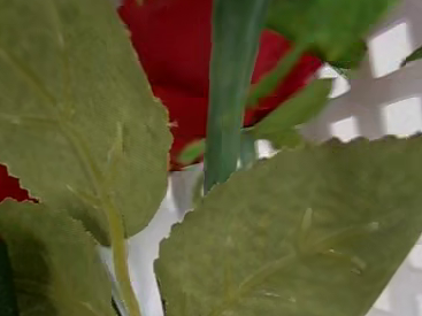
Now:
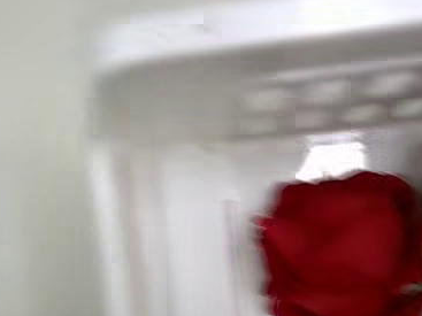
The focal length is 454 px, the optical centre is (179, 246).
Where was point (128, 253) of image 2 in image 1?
out of view
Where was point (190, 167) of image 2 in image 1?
out of view
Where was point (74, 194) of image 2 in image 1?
out of view
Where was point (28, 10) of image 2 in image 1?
out of view
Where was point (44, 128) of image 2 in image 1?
out of view
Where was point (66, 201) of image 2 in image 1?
out of view
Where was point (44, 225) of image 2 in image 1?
out of view
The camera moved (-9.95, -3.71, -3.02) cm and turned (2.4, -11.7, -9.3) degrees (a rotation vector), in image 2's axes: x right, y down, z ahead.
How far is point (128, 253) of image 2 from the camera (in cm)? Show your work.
Same point in image 1: out of view, so can't triangulate
Depth ≈ 25.4 cm
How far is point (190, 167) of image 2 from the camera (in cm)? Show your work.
Same point in image 1: out of view, so can't triangulate
Depth ≈ 25.4 cm
